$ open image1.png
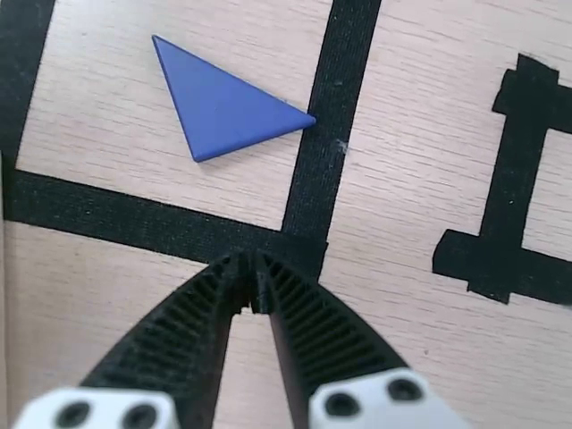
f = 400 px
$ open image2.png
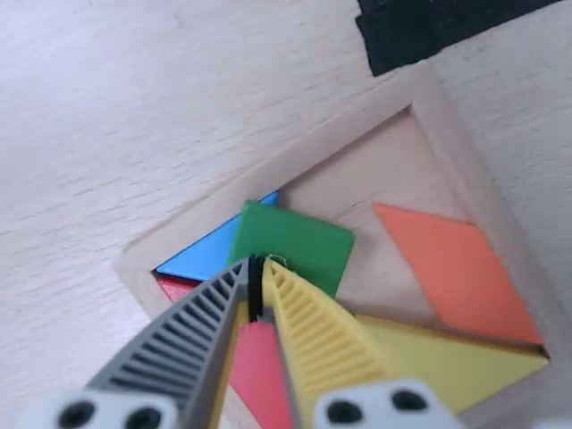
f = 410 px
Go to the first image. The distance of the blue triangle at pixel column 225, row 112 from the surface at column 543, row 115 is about 0.129m.
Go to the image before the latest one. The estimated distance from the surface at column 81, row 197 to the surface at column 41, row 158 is 0.020m.
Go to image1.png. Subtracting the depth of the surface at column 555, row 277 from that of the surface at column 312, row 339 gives -0.076m.
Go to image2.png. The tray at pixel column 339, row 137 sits 0.132m from the camera.
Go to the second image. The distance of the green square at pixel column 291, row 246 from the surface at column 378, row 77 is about 0.061m.
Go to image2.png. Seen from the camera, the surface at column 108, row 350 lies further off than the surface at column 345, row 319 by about 0.052m.
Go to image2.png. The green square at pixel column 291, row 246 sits 0.131m from the camera.
